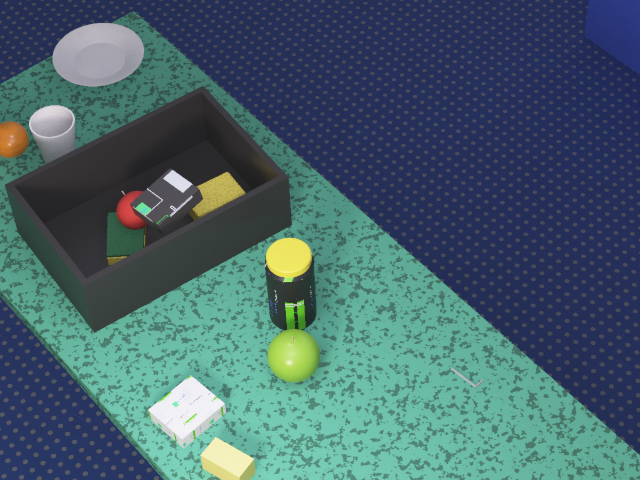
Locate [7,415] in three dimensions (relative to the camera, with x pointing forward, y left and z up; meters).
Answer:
(3.380, 0.658, -0.369)

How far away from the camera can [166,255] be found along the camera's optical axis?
253.5 cm

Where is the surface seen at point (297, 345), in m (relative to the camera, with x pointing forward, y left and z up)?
(2.433, 0.034, -0.160)

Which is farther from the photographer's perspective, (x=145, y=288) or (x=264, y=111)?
(x=264, y=111)

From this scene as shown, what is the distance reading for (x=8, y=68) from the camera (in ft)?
13.304

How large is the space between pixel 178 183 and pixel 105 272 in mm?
204

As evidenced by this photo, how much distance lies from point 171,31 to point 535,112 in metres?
0.959

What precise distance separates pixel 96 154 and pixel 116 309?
284mm

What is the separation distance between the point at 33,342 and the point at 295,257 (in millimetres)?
1225

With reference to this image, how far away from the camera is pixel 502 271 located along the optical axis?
3.585 metres

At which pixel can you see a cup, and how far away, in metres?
(53,131), 2.788 metres

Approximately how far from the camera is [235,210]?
2.567 meters

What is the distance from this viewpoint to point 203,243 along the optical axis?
8.440 ft

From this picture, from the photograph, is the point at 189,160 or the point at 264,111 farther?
the point at 264,111

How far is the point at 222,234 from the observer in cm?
258.7

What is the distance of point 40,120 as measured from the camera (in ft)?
9.051

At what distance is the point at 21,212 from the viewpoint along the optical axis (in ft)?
8.510

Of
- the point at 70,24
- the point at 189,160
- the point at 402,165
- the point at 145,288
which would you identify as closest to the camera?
the point at 145,288
